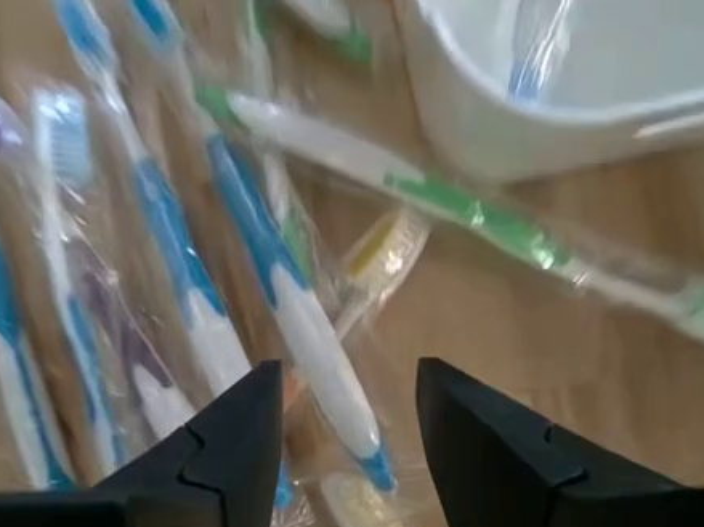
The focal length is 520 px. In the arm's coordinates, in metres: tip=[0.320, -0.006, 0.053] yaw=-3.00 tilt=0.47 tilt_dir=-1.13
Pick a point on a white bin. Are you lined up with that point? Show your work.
White bin: pixel (685, 69)
Going straight down, the gripper lands at: (369, 362)
Gap right in the image ≈ 0.098 m
Gap up in the image ≈ 0.091 m
Image right, in the arm's axes = (cos(yaw), sin(yaw)) = (cos(-3.00), sin(-3.00)) = (-0.990, -0.141)
Image up, in the arm's axes = (-sin(yaw), cos(yaw)) = (0.141, -0.990)
Move = gap right · image right + gap up · image up = 0.098 · (-0.990, -0.141) + 0.091 · (0.141, -0.990) = (-0.084, -0.104) m
Goal = tip + move = (0.320, -0.006) + (-0.084, -0.104) = (0.236, -0.110) m
Length of the move = √((-0.084)² + (-0.104)²) = 0.134 m
Lined up (within 0.02 m)? 0.134 ≥ 0.02, so no
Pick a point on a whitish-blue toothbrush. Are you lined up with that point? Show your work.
Whitish-blue toothbrush: pixel (21, 390)
Going straight down, the gripper lands at: (369, 362)
Gap right in the image ≈ -0.113 m
Gap up in the image ≈ -0.009 m
Image right, in the arm's axes = (cos(yaw), sin(yaw)) = (cos(-3.00), sin(-3.00)) = (-0.990, -0.141)
Image up, in the arm's axes = (-sin(yaw), cos(yaw)) = (0.141, -0.990)
Move = gap right · image right + gap up · image up = -0.113 · (-0.990, -0.141) + (-0.009) · (0.141, -0.990) = (0.111, 0.025) m
Goal = tip + move = (0.320, -0.006) + (0.111, 0.025) = (0.431, 0.019) m
Length of the move = √(0.111² + 0.025²) = 0.114 m
Lined up (within 0.02 m)? 0.114 ≥ 0.02, so no
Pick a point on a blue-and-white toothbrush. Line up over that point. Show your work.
Blue-and-white toothbrush: pixel (214, 338)
Going straight down, the gripper lands at: (369, 362)
Gap right in the image ≈ -0.045 m
Gap up in the image ≈ 0.007 m
Image right, in the arm's axes = (cos(yaw), sin(yaw)) = (cos(-3.00), sin(-3.00)) = (-0.990, -0.141)
Image up, in the arm's axes = (-sin(yaw), cos(yaw)) = (0.141, -0.990)
Move = gap right · image right + gap up · image up = -0.045 · (-0.990, -0.141) + 0.007 · (0.141, -0.990) = (0.046, -0.001) m
Goal = tip + move = (0.320, -0.006) + (0.046, -0.001) = (0.366, -0.007) m
Length of the move = √(0.046² + (-0.001)²) = 0.046 m
Lined up to begin with (within 0.02 m)? 0.046 ≥ 0.02, so no
